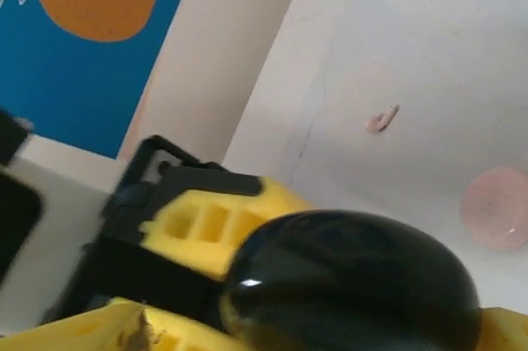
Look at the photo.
The forward offset of the small pink disc seen at column 502, row 204 from the gripper's fingertips along the approach axis is 16.0 cm.
The horizontal offset in the image from the tool tip to the small pink disc seen at column 502, row 204 is 11.1 cm to the right.
